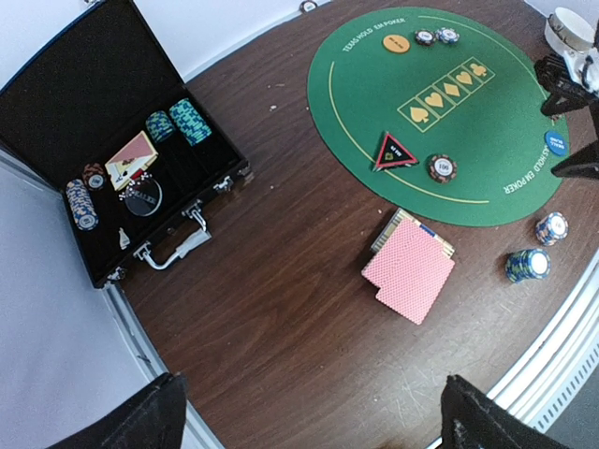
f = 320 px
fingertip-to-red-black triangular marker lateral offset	right 12 cm
